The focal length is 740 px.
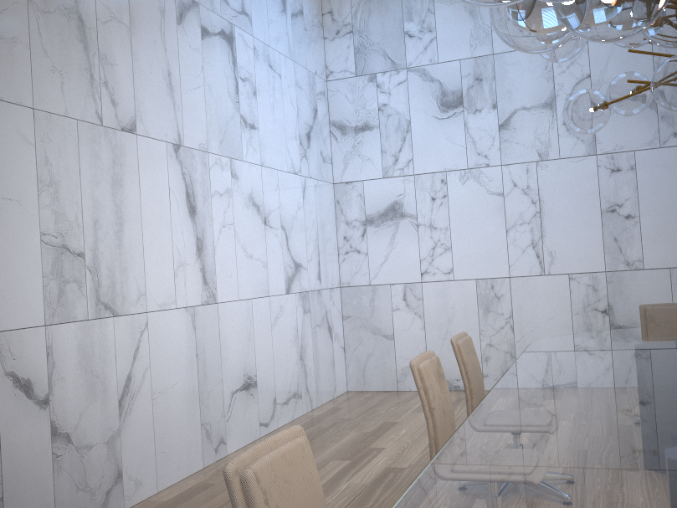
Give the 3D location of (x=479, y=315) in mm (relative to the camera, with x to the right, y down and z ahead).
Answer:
(1588, 686, 8362)

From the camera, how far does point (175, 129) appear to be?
223 inches

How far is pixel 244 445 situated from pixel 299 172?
9.83 feet

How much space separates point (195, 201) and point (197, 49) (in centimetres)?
128

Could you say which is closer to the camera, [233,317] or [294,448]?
[294,448]

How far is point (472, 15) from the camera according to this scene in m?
8.39

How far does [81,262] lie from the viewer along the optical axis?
4.55 meters

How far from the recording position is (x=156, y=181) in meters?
5.38

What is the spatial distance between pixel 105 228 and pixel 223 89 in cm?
216

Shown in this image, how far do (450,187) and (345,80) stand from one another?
184 cm

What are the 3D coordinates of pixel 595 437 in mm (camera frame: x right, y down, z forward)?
(867, 618, 2518)

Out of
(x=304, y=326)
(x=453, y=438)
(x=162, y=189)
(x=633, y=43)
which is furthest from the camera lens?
(x=304, y=326)

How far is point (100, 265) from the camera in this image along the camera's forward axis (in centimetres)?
473

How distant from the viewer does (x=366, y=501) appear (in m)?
4.65

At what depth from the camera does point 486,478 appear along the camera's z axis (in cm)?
213

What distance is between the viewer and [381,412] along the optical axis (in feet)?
24.6

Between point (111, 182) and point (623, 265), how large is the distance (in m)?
5.42

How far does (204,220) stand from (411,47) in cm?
389

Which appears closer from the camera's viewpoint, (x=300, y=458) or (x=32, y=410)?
(x=300, y=458)

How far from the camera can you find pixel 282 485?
2010 millimetres

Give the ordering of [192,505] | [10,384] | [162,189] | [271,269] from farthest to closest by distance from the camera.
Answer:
[271,269], [162,189], [192,505], [10,384]

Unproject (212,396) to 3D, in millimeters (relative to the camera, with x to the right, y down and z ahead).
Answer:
(-1008, 1134, 5918)

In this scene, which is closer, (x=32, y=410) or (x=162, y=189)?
(x=32, y=410)
